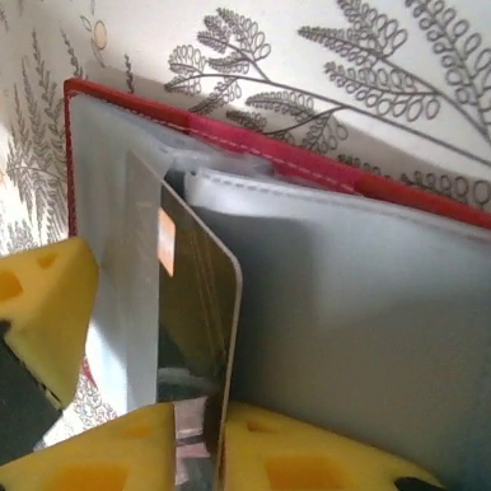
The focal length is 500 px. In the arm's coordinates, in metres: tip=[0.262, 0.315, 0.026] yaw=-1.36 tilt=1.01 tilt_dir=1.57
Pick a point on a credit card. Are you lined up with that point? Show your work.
Credit card: at (197, 299)
Where the gripper would land, going straight down: (198, 425)
Gap right in the picture ~ 0.000 m
Gap up in the picture ~ 0.025 m
Picture right, in the arm's axes = (cos(yaw), sin(yaw)) = (cos(-1.36), sin(-1.36)) = (0.209, -0.978)
Picture up, in the arm's axes = (-sin(yaw), cos(yaw)) = (0.978, 0.209)
Move = gap right * picture right + gap up * picture up = 0.000 * (0.209, -0.978) + 0.025 * (0.978, 0.209) = (0.024, 0.005) m
Target = tip + move = (0.262, 0.315) + (0.024, 0.005) = (0.286, 0.320) m
Length of the move = sqrt(0.024**2 + 0.005**2) = 0.025 m
Lined up (within 0.02 m)? 0.025 >= 0.02, so no
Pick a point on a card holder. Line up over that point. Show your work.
Card holder: at (379, 313)
Where the gripper would land, going straight down: (198, 425)
Gap right in the picture ~ 0.030 m
Gap up in the picture ~ 0.031 m
Picture right, in the arm's axes = (cos(yaw), sin(yaw)) = (cos(-1.36), sin(-1.36)) = (0.209, -0.978)
Picture up, in the arm's axes = (-sin(yaw), cos(yaw)) = (0.978, 0.209)
Move = gap right * picture right + gap up * picture up = 0.030 * (0.209, -0.978) + 0.031 * (0.978, 0.209) = (0.037, -0.023) m
Target = tip + move = (0.262, 0.315) + (0.037, -0.023) = (0.299, 0.292) m
Length of the move = sqrt(0.037**2 + (-0.023)**2) = 0.044 m
Already lined up (within 0.02 m)? 0.044 >= 0.02, so no
